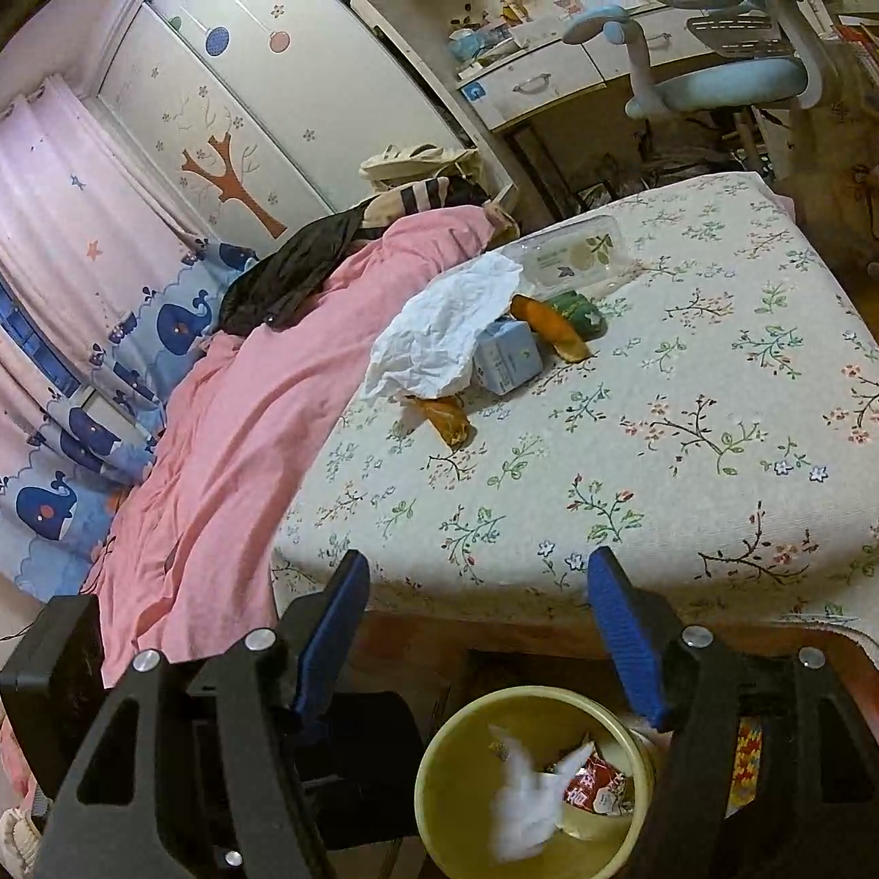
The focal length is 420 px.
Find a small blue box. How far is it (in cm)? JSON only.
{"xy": [509, 355], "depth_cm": 29.4}
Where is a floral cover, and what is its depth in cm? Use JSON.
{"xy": [681, 474], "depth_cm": 18.4}
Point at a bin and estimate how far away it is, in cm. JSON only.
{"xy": [438, 765], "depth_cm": 31.9}
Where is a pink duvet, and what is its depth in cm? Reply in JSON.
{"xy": [228, 440], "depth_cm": 47.7}
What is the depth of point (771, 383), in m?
0.179
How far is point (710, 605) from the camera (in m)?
0.174
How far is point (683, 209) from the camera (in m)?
0.361
